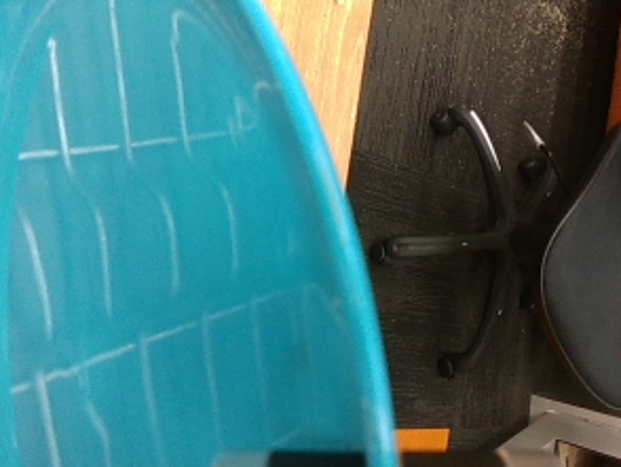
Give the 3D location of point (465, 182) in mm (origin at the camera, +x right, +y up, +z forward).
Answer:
(384, 125, 1586)

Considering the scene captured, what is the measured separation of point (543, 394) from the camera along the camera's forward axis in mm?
1810

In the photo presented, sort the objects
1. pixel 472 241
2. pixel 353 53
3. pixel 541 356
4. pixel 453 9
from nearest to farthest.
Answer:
pixel 353 53 → pixel 472 241 → pixel 453 9 → pixel 541 356

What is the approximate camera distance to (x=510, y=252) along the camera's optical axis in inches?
57.64

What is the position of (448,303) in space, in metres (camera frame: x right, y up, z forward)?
(0.335, -0.169, 1.553)

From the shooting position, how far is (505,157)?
168.5cm

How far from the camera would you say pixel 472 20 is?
1.591m

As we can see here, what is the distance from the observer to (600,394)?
3.926 feet

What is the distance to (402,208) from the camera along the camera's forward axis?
1456 millimetres

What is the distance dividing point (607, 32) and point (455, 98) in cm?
72.8

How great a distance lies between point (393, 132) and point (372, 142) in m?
0.068

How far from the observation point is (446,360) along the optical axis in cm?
151.4

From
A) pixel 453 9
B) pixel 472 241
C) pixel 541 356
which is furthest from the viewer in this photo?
pixel 541 356

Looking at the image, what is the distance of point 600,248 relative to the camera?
3.780 ft

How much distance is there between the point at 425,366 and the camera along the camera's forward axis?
4.962 ft

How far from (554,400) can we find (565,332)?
75.6 cm

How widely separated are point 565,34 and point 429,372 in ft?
3.436

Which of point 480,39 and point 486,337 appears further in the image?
point 480,39

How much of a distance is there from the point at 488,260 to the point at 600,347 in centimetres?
47.5

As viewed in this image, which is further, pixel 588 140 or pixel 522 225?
pixel 588 140

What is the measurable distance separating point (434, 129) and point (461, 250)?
0.307m

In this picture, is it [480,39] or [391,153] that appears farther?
[480,39]

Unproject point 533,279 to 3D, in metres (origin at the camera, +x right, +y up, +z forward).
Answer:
(0.380, -0.079, 1.094)
